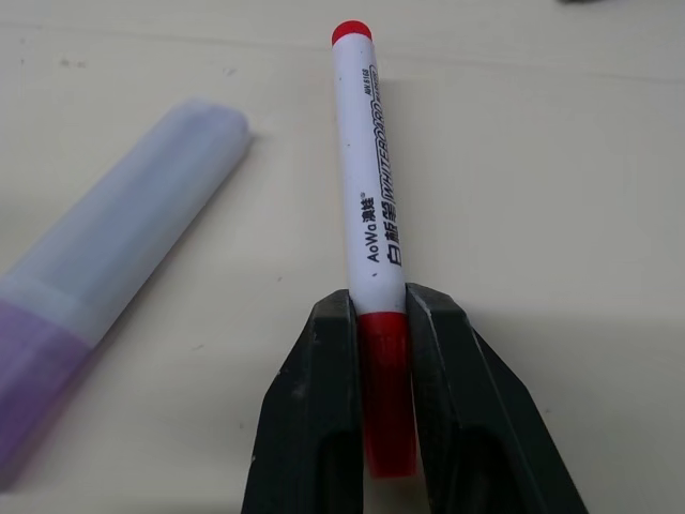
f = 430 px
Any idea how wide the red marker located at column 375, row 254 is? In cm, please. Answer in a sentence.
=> The real-world width of the red marker located at column 375, row 254 is close to 1.2 centimeters.
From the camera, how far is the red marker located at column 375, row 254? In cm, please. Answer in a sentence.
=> From the viewpoint of this photo, the red marker located at column 375, row 254 is 9.4 centimeters away.
